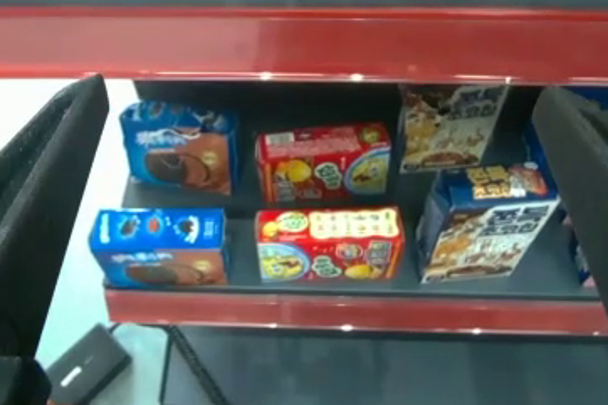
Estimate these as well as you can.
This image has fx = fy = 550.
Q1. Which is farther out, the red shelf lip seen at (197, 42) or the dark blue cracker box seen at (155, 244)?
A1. the dark blue cracker box

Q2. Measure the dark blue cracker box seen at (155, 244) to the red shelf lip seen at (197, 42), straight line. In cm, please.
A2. 28.2 cm

